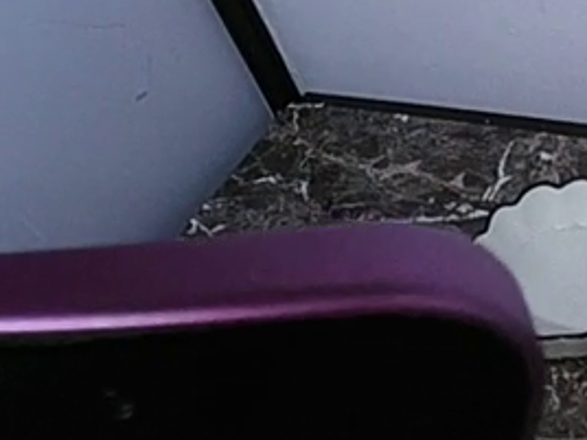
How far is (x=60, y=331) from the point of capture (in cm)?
4.9

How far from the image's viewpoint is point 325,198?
0.704 m

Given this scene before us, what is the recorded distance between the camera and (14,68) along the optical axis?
0.636 metres

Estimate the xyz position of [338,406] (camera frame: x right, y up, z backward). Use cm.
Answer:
(0.4, -1.4, -5.7)

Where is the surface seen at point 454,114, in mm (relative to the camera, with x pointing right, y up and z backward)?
(160, 101, -729)

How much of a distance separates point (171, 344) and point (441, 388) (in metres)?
0.020

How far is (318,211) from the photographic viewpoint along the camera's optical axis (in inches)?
27.36

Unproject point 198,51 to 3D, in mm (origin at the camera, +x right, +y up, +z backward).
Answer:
(-102, 182, -794)

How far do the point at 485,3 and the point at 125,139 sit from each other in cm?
37.5

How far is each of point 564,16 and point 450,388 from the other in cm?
59.3

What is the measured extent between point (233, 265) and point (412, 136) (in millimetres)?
679

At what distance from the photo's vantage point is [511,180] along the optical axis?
62.4 centimetres

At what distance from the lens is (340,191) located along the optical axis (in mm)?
701

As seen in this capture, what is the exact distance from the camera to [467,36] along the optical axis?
659mm

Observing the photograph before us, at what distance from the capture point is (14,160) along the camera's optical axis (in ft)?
2.145

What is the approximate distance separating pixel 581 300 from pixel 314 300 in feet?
1.630

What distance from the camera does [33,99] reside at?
656mm
